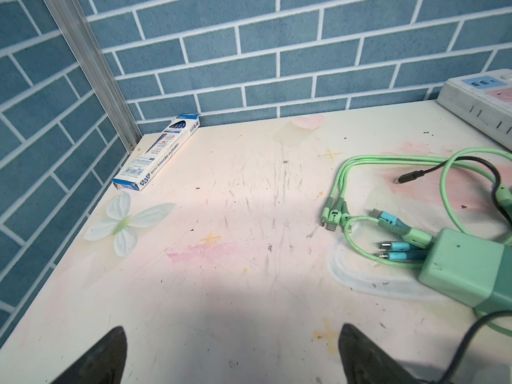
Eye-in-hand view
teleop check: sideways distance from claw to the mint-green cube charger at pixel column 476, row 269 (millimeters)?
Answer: right 169
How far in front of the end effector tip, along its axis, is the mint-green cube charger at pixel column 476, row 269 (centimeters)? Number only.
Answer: 5.0
